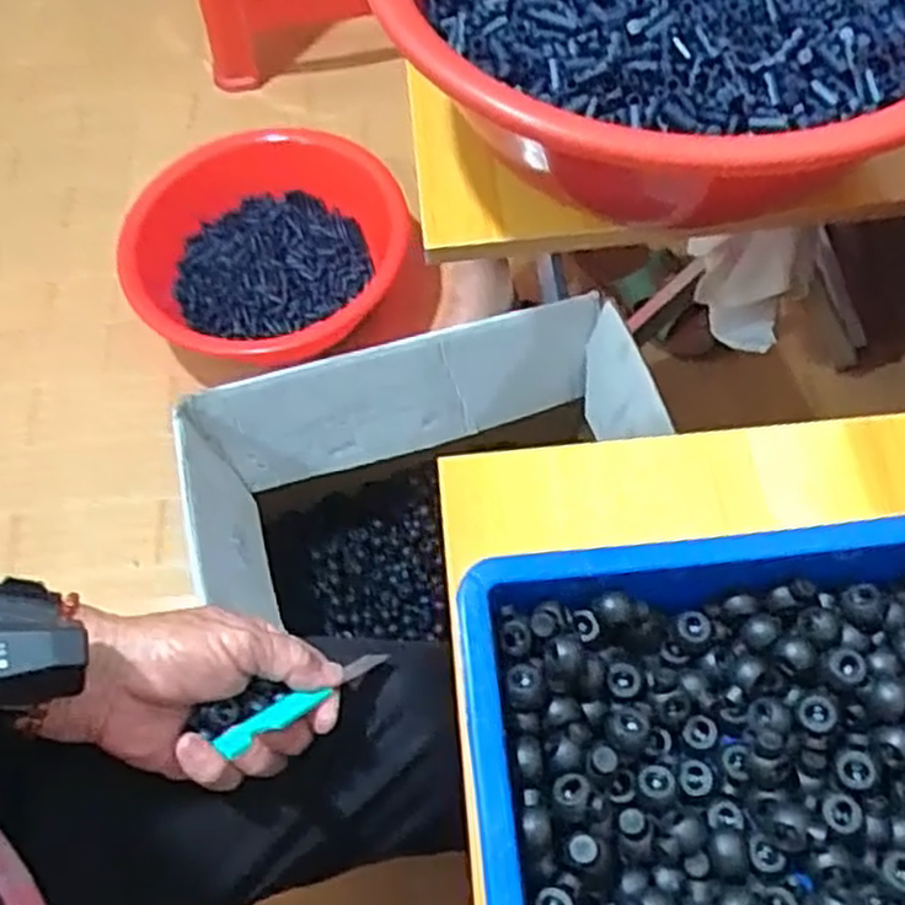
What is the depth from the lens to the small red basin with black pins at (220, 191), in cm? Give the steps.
Edge pixels: (116, 247), (409, 247)
Physical size across the line of sight ≈ 35.5 cm
Size in pixels = 409 - 116 = 293 px
Focal length ≈ 900 px
Distance = focal length × physical size / size in pixels = 900 × 35.5 / 293 = 109.0 cm
